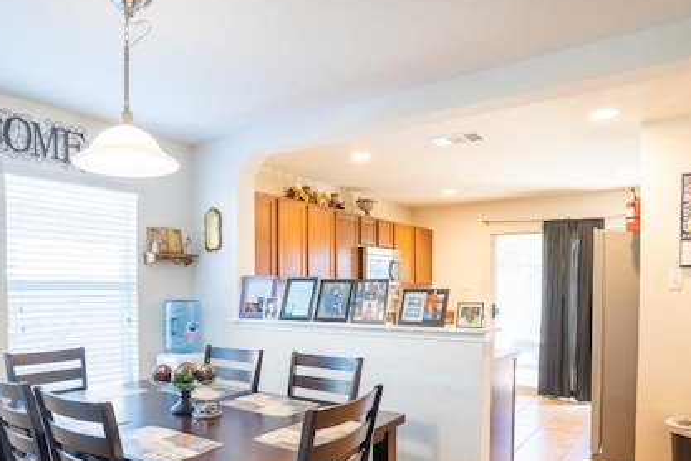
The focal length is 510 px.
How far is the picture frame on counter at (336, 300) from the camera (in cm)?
332.0
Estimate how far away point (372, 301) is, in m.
3.184
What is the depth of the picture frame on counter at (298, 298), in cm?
348.8
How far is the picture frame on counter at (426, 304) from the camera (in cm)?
297.1
